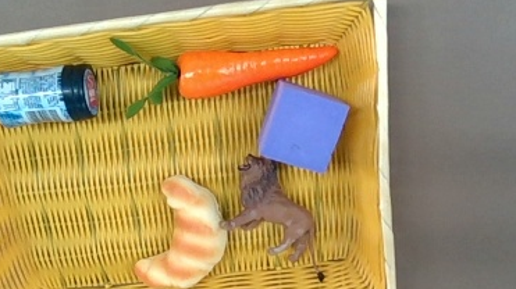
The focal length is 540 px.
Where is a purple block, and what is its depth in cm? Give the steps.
Location: (305, 121)
Opposite edges: (289, 162), (315, 90)
Apparent size = √((315 − 289)² + (162 − 90)²) = 77 px
True size ≈ 6.4 cm
Distance = focal length × true size / apparent size = 540 × 6.4 / 77 = 44.9 cm
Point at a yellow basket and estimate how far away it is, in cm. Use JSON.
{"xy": [57, 207], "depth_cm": 52.6}
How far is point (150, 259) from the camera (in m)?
0.529
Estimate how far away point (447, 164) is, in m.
0.521
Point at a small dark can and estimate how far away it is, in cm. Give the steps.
Location: (57, 93)
Opposite edges: (41, 69), (47, 122)
Apparent size = √((47 − 41)² + (122 − 69)²) = 53 px
True size ≈ 4.4 cm
Distance = focal length × true size / apparent size = 540 × 4.4 / 53 = 44.8 cm
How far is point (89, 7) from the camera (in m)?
0.479
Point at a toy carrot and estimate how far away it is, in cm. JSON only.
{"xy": [206, 72], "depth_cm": 45.8}
